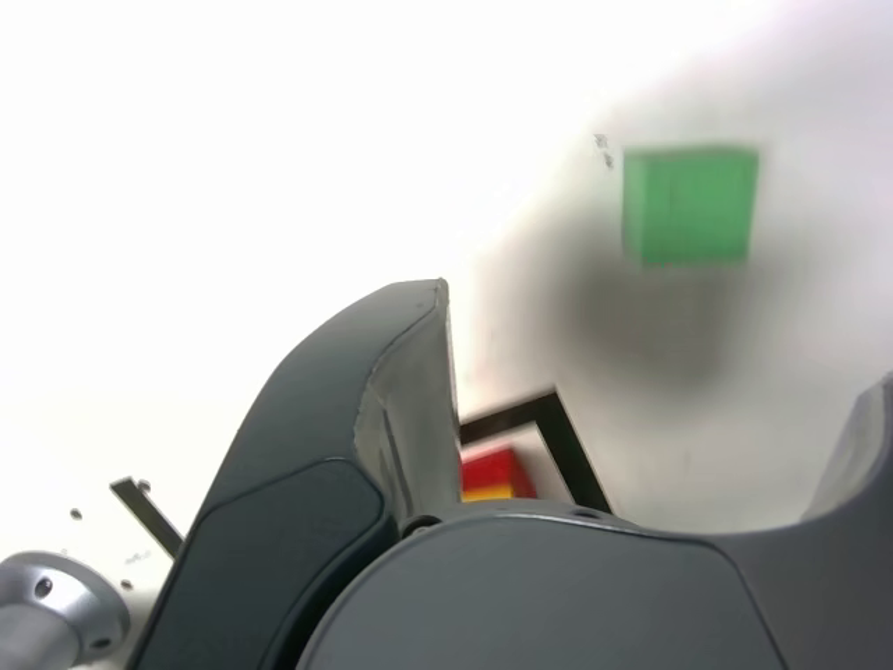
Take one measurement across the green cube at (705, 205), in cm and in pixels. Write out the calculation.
Real size ≈ 4.8 cm
Edges: (623, 205), (752, 205)
Size in the image = 752 - 623 = 129 px
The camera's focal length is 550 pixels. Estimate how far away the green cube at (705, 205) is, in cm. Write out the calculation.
Depth = focal length · real size / size in the image = 550 · 4.8 / 129 = 20.5 cm
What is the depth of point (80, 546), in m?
0.376
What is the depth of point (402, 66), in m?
0.226
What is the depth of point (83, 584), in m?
0.380
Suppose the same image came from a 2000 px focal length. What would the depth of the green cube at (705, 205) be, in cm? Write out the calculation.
Depth = focal length · real size / size in the image = 2000 · 4.8 / 129 = 74.4 cm
